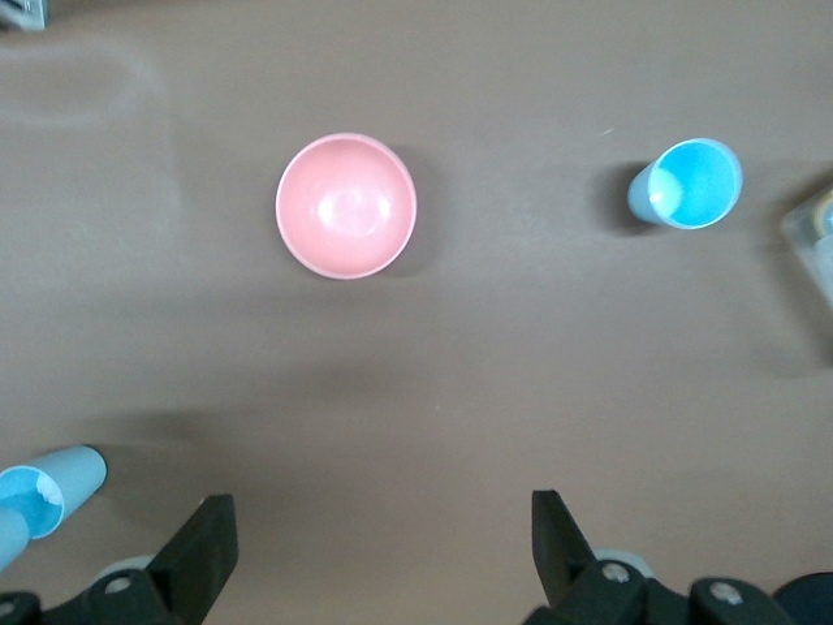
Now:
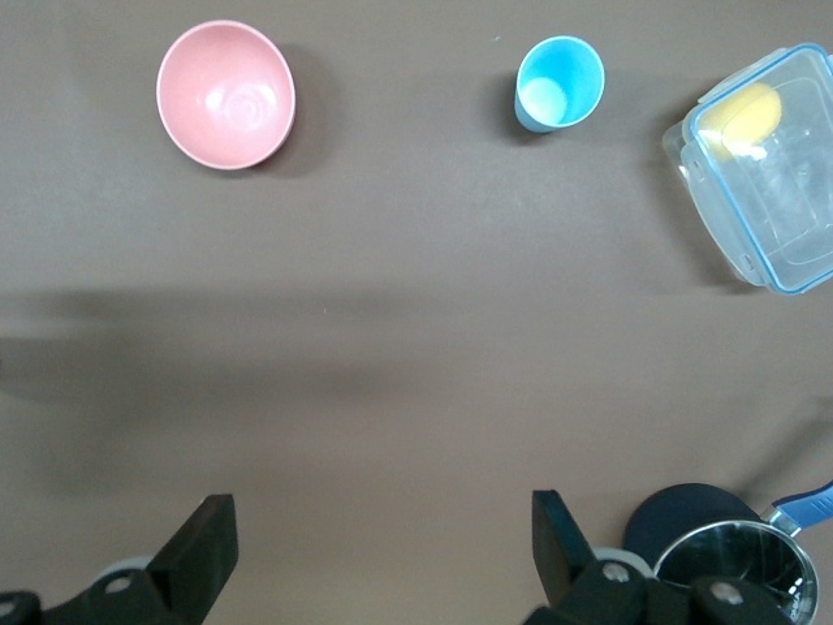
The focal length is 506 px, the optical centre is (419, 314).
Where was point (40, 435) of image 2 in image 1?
[150, 537]
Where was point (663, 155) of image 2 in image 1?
[782, 239]
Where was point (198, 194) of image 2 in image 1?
[307, 296]
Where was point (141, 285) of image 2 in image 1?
[250, 387]
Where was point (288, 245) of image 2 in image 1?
[399, 343]
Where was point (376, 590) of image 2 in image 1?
out of view
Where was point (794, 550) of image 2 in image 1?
out of view
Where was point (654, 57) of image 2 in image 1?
[770, 142]
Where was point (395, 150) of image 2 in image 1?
[506, 245]
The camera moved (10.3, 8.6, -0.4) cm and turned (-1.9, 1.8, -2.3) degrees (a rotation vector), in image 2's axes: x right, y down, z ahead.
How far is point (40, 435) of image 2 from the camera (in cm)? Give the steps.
Match in image 1: (150, 537)
Lens distortion: small
Corrected for the turn = (150, 537) rotated by (1.9, -1.8, 2.3) degrees = (125, 510)
Shift in x = 125 − 40 = 85 px
Pixels from centre = 125 − 419 = -294 px
Depth = (focal length × move right − pixels from centre × move ahead) / shift = (506 × 10.3 − (-294) × (-0.4)) / 85 = (5211.8 − 117.6) / 85 = 5094.2 / 85 = 59.9 cm
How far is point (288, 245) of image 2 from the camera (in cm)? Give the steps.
Match in image 1: (399, 343)
Lens distortion: small
Corrected for the turn = (399, 343) rotated by (1.9, -1.8, 2.3) degrees = (382, 325)
Shift in x = 382 − 288 = 94 px
Pixels from centre = 382 − 419 = -37 px
Depth = (focal length × move right − pixels from centre × move ahead) / shift = (506 × 10.3 − (-37) × (-0.4)) / 94 = (5211.8 − 14.8) / 94 = 5197 / 94 = 55.3 cm
